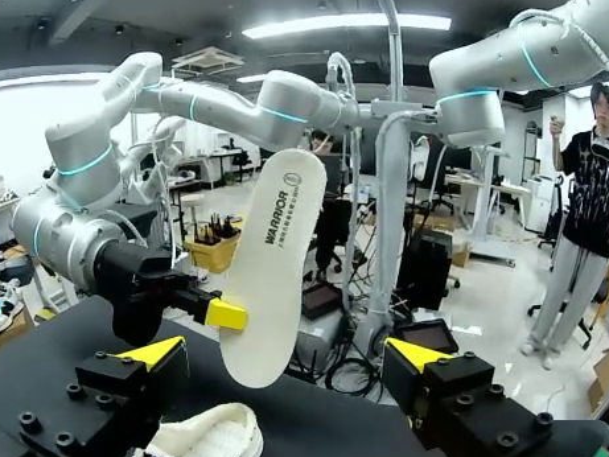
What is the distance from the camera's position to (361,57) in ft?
15.136

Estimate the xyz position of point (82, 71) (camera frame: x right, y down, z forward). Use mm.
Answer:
(-3538, -2661, 2922)

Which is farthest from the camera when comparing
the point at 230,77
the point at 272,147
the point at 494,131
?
the point at 230,77

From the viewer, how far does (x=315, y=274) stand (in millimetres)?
2207

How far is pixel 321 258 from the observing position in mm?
2120

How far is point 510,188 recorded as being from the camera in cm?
312.1

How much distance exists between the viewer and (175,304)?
10.01 inches

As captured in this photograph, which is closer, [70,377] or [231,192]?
[70,377]

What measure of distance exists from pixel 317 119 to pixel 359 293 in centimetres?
95.6

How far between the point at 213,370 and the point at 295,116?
51.3 cm

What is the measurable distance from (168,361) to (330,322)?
1191mm

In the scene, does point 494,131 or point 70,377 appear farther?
point 494,131

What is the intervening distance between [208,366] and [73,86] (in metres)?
5.350

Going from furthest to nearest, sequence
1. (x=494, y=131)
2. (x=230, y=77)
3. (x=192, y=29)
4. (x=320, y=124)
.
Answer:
(x=230, y=77) → (x=192, y=29) → (x=320, y=124) → (x=494, y=131)

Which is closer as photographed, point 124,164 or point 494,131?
point 494,131

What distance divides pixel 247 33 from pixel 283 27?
51.4 centimetres

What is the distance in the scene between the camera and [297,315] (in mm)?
257

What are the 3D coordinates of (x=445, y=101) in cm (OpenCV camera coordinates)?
(27.3, -24.6, 44.7)

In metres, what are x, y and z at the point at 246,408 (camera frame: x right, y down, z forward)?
(-0.067, 0.215, 0.278)

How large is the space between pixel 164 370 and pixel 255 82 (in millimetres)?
6522

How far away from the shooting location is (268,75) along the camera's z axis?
1.783 feet

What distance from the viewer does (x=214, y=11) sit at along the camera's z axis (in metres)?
3.297

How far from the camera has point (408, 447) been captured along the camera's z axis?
10.18 inches
